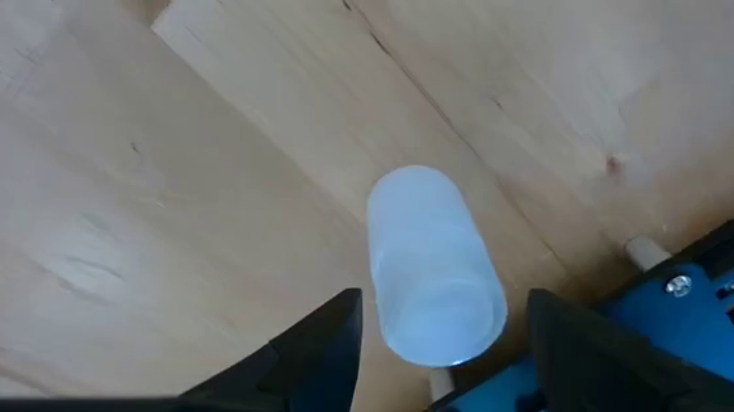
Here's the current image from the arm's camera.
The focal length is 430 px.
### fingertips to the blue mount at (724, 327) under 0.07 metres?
no

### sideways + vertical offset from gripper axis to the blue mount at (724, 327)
0.114 metres right, 0.037 metres down

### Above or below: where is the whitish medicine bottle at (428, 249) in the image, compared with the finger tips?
above

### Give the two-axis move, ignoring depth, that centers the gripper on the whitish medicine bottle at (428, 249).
0.005 metres left, 0.014 metres up

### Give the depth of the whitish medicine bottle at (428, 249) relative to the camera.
0.109 metres

